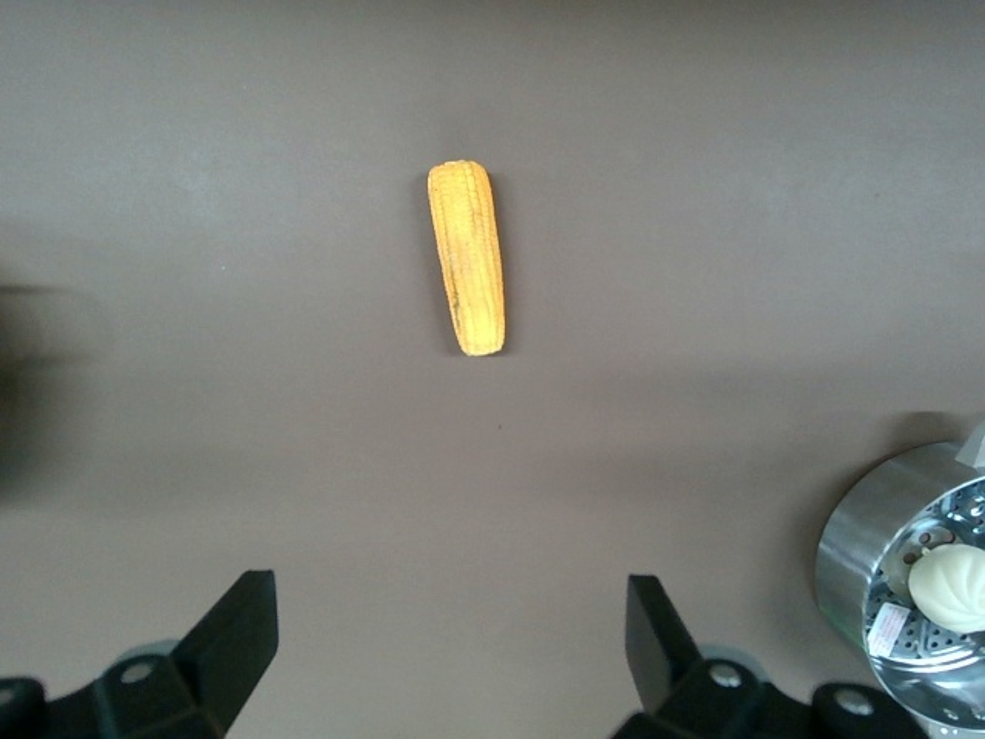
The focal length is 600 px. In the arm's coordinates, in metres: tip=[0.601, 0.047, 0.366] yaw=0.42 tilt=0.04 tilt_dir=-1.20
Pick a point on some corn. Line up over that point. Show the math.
Corn: at (459, 191)
Spot straight below the gripper: (480, 375)
Gap right in the picture ≈ -0.012 m
Gap up in the picture ≈ 0.151 m
Picture right, in the arm's axes = (cos(yaw), sin(yaw)) = (cos(0.42), sin(0.42)) = (0.913, 0.408)
Picture up, in the arm's axes = (-sin(yaw), cos(yaw)) = (-0.408, 0.913)
Move = gap right · picture right + gap up · picture up = -0.012 · (0.913, 0.408) + 0.151 · (-0.408, 0.913) = (-0.073, 0.133) m
Goal = tip + move = (0.601, 0.047) + (-0.073, 0.133) = (0.528, 0.180) m
Distance to move = √((-0.073)² + 0.133²) = 0.152 m
Lined up before moving (within 0.02 m)? 0.152 ≥ 0.02, so no
